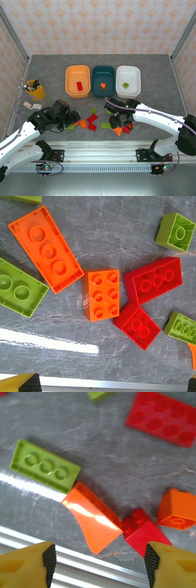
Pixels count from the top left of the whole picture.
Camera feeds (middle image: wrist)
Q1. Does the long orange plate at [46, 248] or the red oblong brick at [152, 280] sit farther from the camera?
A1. the red oblong brick

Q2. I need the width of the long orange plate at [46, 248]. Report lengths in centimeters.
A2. 3.2 centimeters

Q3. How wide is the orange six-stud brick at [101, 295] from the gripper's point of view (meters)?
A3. 0.035 meters

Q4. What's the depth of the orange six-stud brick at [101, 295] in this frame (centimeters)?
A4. 19.0 centimeters

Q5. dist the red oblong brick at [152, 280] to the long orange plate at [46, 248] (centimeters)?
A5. 10.9 centimeters

